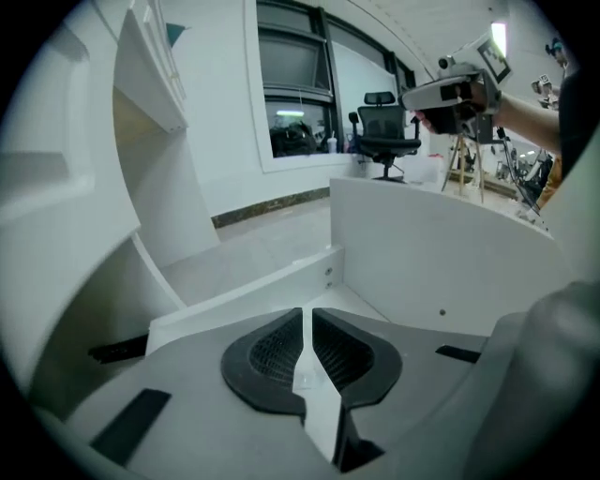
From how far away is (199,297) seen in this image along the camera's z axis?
0.404 meters

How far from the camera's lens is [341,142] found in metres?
1.460

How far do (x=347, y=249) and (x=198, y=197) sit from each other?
27.52 inches

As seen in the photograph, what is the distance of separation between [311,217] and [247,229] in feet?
1.366

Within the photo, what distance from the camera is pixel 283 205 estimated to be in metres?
1.127

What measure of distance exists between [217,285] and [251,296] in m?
0.401

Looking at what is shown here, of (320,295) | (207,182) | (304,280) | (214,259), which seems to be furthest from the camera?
(207,182)

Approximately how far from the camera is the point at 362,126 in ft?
4.420

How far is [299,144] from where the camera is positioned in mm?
1007

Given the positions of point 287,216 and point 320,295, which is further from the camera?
point 287,216

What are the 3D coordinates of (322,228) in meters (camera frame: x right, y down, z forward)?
(0.098, -0.059, 0.765)

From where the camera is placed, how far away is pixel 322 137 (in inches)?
54.96

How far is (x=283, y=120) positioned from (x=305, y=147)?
18.98 inches

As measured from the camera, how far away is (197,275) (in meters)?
0.508

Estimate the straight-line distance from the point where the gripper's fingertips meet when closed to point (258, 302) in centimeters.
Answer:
9.0

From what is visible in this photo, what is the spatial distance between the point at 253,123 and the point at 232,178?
41.6cm

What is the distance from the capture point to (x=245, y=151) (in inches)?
33.00

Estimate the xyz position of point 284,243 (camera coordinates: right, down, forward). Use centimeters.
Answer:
(-9.6, 2.0, 66.9)

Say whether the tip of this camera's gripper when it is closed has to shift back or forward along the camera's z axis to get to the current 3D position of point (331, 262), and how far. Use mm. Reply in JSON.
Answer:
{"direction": "forward", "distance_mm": 101}

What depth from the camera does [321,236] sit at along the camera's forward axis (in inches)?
27.22

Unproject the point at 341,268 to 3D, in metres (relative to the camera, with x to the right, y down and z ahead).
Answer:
(0.062, 0.049, 0.231)

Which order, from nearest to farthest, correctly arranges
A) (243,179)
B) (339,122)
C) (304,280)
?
(304,280), (243,179), (339,122)

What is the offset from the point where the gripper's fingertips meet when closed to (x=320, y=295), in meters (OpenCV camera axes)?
(0.017, 0.041, 0.117)

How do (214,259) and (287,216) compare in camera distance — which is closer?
(214,259)

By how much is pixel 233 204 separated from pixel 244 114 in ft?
2.073

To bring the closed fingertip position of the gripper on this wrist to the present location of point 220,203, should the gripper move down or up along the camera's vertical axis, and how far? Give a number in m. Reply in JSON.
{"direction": "up", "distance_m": 0.296}

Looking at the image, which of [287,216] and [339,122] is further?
[339,122]
